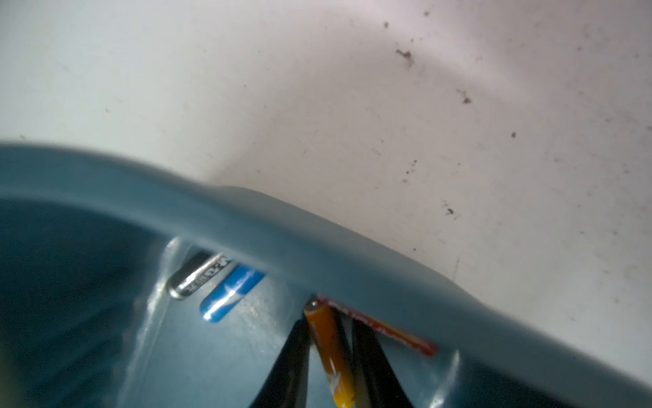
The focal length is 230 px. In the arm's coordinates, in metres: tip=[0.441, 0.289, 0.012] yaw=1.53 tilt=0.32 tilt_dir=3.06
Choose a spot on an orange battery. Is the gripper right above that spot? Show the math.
Orange battery: at (328, 353)
Going straight down, the gripper lands at: (327, 333)
Gap right in the picture ≈ 0.000 m
Gap up in the picture ≈ -0.001 m
Picture right, in the arm's axes = (cos(yaw), sin(yaw)) = (cos(1.53), sin(1.53)) = (0.041, 0.999)
Picture up, in the arm's axes = (-sin(yaw), cos(yaw)) = (-0.999, 0.041)
Move = gap right · picture right + gap up · picture up = 0.000 · (0.041, 0.999) + (-0.001) · (-0.999, 0.041) = (0.001, 0.000) m
New position = tip + move = (0.441, 0.289) + (0.001, 0.000) = (0.442, 0.289) m
Distance to move = √(0.001² + 0.000²) = 0.001 m
Lined up (within 0.02 m)? 0.001 < 0.02, so yes
